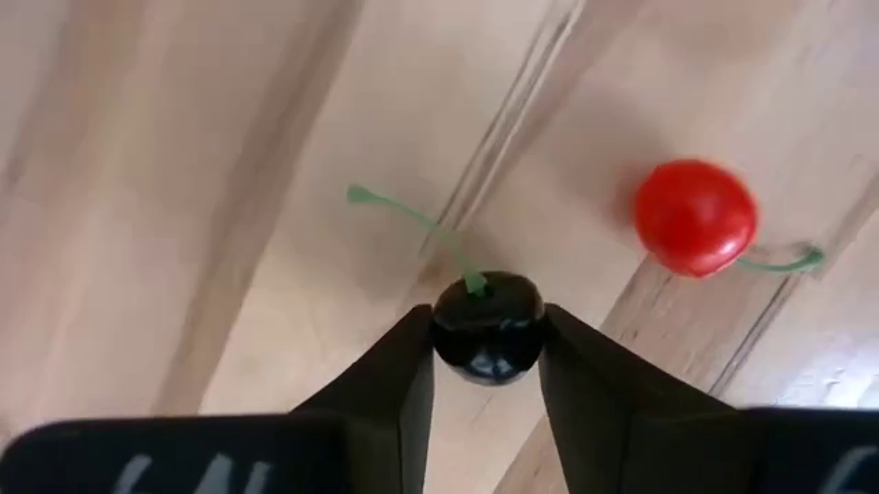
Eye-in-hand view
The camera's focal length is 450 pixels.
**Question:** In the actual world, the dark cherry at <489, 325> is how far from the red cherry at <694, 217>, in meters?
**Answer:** 0.048

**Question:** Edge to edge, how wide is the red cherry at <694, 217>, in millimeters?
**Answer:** 25

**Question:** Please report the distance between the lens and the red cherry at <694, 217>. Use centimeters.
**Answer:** 9.2

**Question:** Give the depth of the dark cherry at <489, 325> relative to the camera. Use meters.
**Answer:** 0.094

